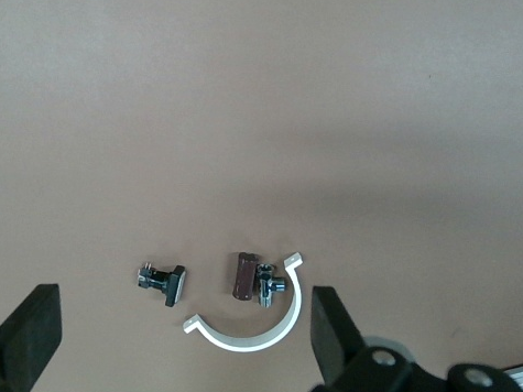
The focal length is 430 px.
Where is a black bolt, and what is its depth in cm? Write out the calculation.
Position in the image: (164, 282)
Opposite edges: (138, 283), (182, 286)
Span in pixels = √((182 − 138)² + (286 − 283)²) = 44 px
Physical span ≈ 6.4 cm
Depth = focal length × physical span / span in pixels = 430 × 6.4 / 44 = 62.5 cm
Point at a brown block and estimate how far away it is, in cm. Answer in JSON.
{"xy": [241, 276], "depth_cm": 60.1}
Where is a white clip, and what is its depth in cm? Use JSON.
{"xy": [241, 344], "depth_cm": 62.1}
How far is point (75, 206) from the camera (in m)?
0.607
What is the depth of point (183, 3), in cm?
56.6
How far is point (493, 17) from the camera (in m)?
0.568
